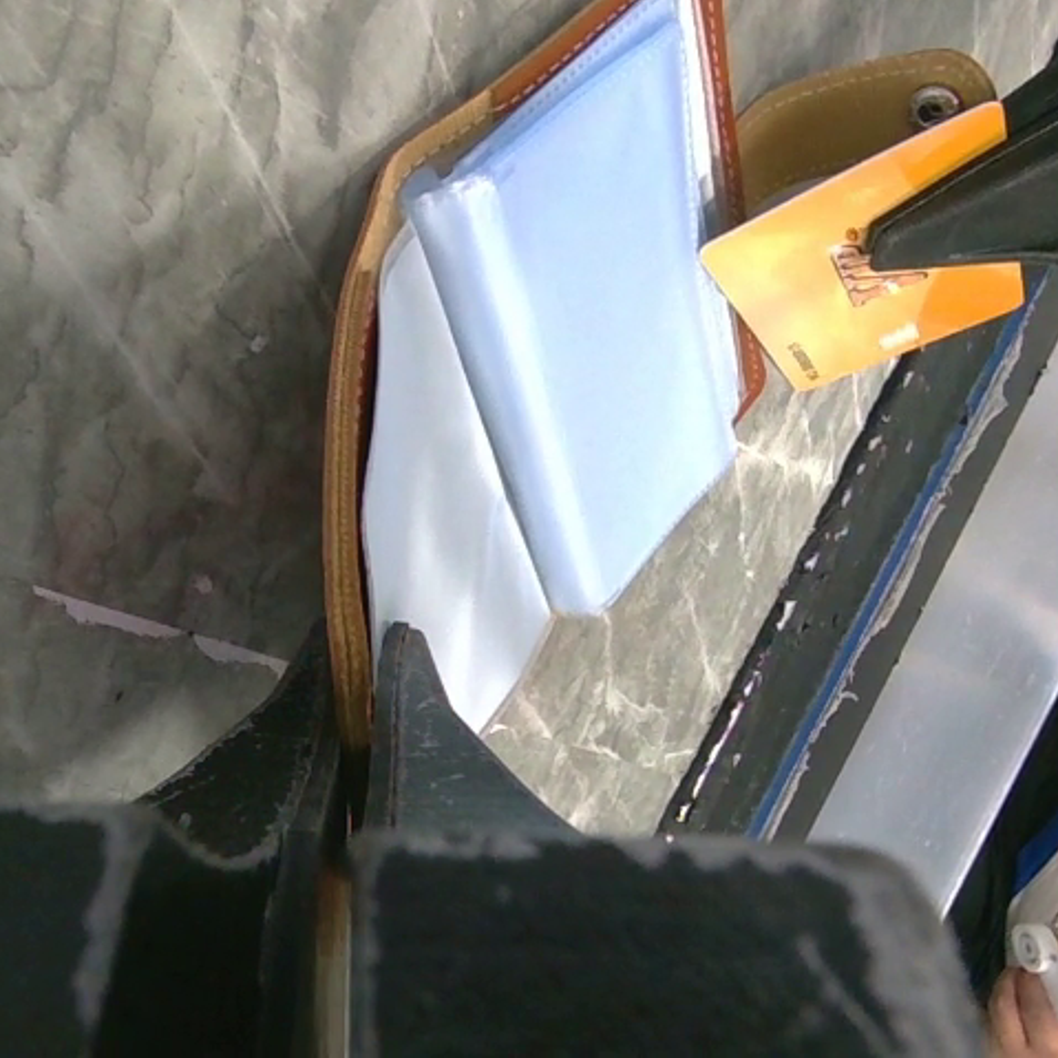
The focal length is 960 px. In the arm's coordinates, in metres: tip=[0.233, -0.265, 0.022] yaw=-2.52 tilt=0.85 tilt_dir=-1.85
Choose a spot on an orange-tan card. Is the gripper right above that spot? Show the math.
Orange-tan card: at (838, 316)
Where the gripper would land: (319, 610)
Offset right in the image ≈ 0.125 m
Offset up in the image ≈ 0.037 m
Image right, in the arm's axes = (cos(yaw), sin(yaw)) = (cos(-2.52), sin(-2.52)) = (-0.813, -0.582)
Image up, in the arm's axes = (-sin(yaw), cos(yaw)) = (0.582, -0.813)
Move = offset right * image right + offset up * image up = 0.125 * (-0.813, -0.582) + 0.037 * (0.582, -0.813) = (-0.080, -0.103) m
Goal = tip + move = (0.233, -0.265) + (-0.080, -0.103) = (0.153, -0.368) m
Length of the move = sqrt((-0.080)^2 + (-0.103)^2) = 0.130 m
Lined up (within 0.02 m)? 0.130 >= 0.02, so no
